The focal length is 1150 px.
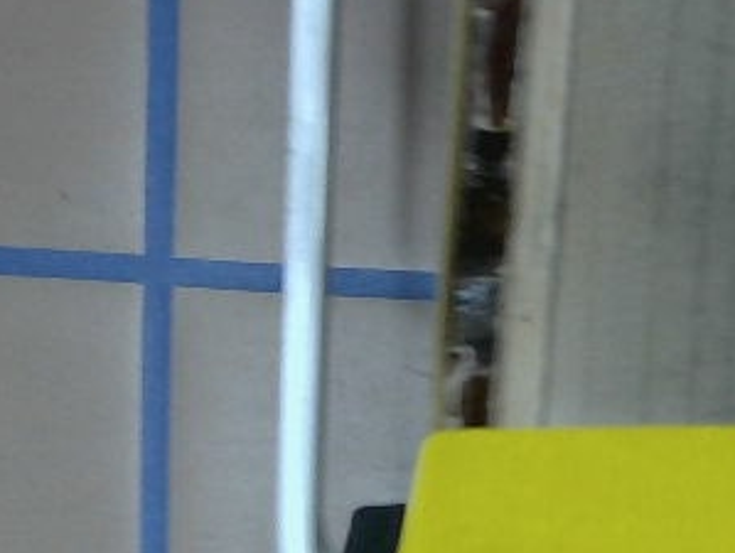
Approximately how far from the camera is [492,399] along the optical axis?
0.200 meters

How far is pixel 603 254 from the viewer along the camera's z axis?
253mm

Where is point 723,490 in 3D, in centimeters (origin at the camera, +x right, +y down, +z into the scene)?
(4.4, 2.7, 14.1)

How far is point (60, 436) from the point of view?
0.425 meters

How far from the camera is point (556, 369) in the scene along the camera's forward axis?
26.3cm

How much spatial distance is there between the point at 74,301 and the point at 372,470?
118 mm

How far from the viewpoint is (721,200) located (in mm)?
246

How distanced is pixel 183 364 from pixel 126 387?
22mm

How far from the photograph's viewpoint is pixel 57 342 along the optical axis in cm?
41.4

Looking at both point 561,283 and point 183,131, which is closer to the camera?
point 561,283

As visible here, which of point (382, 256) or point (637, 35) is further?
point (382, 256)

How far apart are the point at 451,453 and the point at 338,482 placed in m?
0.268

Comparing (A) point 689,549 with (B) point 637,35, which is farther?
(B) point 637,35

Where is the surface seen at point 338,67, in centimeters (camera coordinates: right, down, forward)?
(-1.0, -6.8, 37.7)

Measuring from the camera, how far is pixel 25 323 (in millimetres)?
413

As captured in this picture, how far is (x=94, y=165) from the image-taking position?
1.295 ft

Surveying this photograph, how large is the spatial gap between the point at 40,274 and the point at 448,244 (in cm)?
23.3

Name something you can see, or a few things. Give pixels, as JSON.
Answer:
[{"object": "white wire handle", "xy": [298, 207]}]
